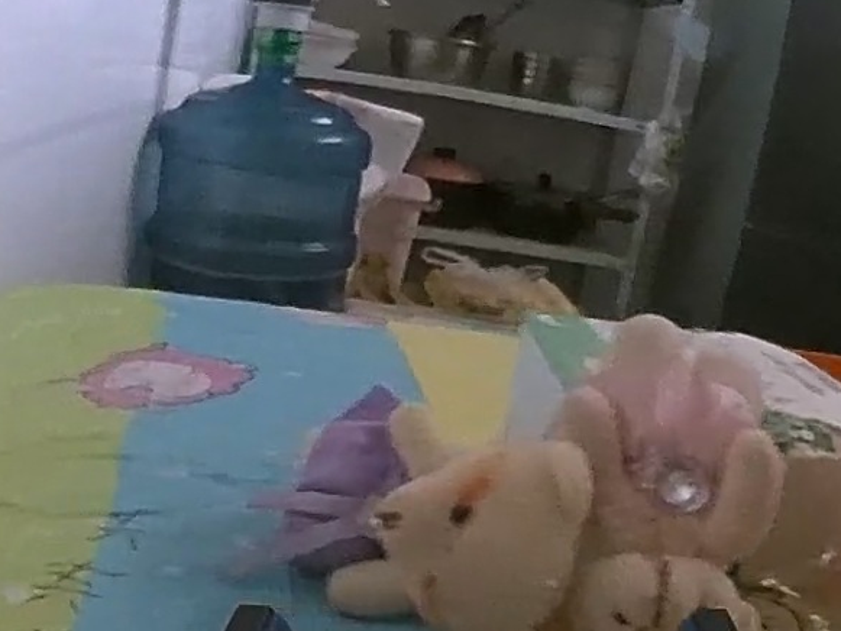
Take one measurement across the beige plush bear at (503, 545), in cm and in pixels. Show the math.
Real span ≈ 5.4 cm
Edges: (382, 499), (571, 572)
Span in pixels = sqrt((571 - 382)^2 + (572 - 499)^2) = 203 px
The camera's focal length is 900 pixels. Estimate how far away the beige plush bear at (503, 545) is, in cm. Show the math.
Depth = focal length * real span / span in pixels = 900 * 5.4 / 203 = 23.9 cm
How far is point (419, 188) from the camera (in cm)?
163.4
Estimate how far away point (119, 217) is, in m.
0.873
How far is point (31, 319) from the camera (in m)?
0.426
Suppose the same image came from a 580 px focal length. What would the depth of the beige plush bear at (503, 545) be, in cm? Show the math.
Depth = focal length * real span / span in pixels = 580 * 5.4 / 203 = 15.4 cm
